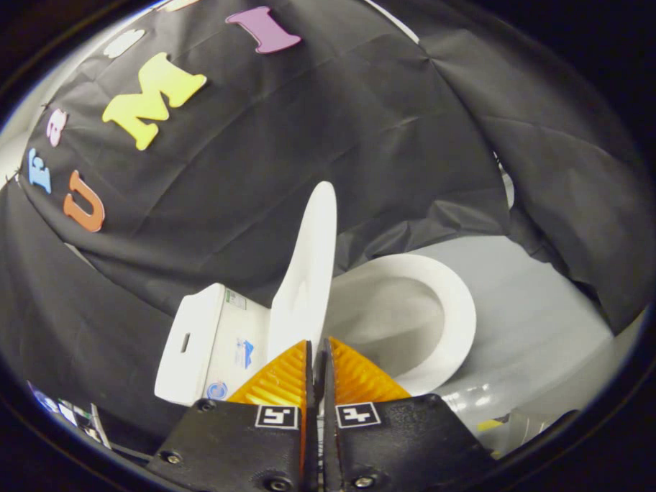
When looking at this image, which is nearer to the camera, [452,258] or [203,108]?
[203,108]

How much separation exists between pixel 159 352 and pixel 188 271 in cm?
60.4

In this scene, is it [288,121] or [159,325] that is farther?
[159,325]

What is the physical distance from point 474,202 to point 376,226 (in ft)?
1.69

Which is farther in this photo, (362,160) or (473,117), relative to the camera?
(362,160)

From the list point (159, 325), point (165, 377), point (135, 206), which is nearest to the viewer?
point (165, 377)

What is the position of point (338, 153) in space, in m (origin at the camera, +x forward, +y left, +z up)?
(0.852, -0.045, 0.420)

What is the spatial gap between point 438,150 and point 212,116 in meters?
0.85

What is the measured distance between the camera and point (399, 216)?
43.36 inches

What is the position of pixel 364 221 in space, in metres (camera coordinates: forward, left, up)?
(1.126, -0.179, 0.140)

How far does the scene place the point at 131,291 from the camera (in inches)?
36.08

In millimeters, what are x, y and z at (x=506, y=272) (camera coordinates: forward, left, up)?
(618, -618, -99)

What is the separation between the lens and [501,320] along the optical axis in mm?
504

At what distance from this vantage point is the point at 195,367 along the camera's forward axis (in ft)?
1.11

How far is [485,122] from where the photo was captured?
540 mm

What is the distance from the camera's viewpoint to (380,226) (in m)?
1.16

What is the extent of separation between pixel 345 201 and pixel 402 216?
306 millimetres

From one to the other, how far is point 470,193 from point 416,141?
0.35 metres

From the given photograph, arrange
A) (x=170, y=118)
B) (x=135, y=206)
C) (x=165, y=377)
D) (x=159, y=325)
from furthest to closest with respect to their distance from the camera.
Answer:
1. (x=159, y=325)
2. (x=135, y=206)
3. (x=170, y=118)
4. (x=165, y=377)

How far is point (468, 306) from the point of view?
33.9 centimetres

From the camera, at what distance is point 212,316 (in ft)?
1.49

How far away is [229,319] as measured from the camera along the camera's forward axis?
0.49m

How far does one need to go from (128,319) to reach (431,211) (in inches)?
67.92
